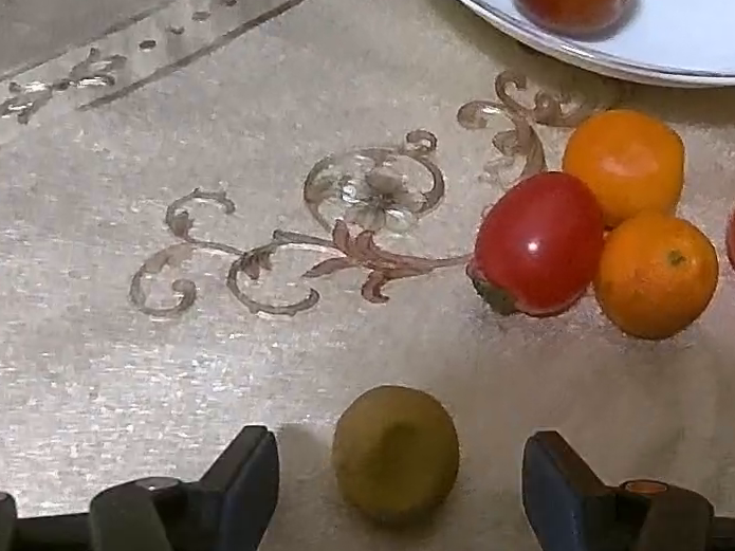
More than 6.4 cm wide: is that true of the small round olive-green fruit near column 397, row 438? Answer yes or no.

no

In three-dimensional space, how far apart are the cloth near column 38, row 209 and the small round olive-green fruit near column 397, row 438? Answer in centimetres. Use a full sentence.

The actual distance between the cloth near column 38, row 209 and the small round olive-green fruit near column 397, row 438 is close to 12.2 cm.

Depth to the small round olive-green fruit near column 397, row 438, please. Answer in centimetres. Use a full sentence.

From the viewpoint of this photo, the small round olive-green fruit near column 397, row 438 is 15.6 cm away.

